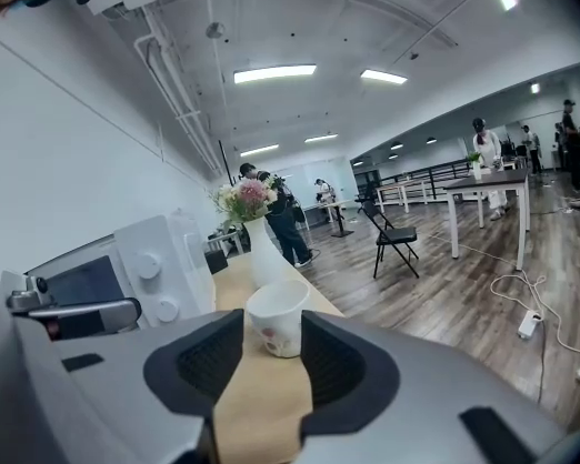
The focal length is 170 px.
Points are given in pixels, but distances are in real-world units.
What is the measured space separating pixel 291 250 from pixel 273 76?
8.717 feet

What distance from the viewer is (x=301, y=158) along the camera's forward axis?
16.532ft

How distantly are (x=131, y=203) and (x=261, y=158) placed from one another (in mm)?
4584

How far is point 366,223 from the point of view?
4.19m

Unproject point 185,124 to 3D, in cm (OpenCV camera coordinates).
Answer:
(-167.2, -176.0, 211.3)

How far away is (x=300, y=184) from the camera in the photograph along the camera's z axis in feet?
16.28

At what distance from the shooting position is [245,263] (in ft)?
2.65

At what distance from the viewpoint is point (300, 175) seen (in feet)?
16.34

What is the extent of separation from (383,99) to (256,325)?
5.92m

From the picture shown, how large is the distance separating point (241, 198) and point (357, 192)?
511.0cm

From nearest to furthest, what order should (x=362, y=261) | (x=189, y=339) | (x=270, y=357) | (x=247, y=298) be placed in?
(x=189, y=339), (x=270, y=357), (x=247, y=298), (x=362, y=261)

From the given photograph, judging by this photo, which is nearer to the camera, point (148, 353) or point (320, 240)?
point (148, 353)

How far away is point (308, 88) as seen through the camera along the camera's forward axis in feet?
10.72

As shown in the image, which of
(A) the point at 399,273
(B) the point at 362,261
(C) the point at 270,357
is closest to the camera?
(C) the point at 270,357

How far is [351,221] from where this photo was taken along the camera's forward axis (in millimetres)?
4795

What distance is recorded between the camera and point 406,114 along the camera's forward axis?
136.96 inches

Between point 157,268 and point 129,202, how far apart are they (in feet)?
4.93

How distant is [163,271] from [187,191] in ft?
10.25

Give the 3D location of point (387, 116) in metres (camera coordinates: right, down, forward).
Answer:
(2.859, -3.267, 3.912)

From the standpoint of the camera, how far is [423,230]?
2.47m

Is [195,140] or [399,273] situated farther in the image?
[195,140]

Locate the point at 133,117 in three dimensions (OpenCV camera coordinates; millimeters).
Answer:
(-1727, -1313, 1174)

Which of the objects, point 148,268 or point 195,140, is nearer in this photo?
point 148,268
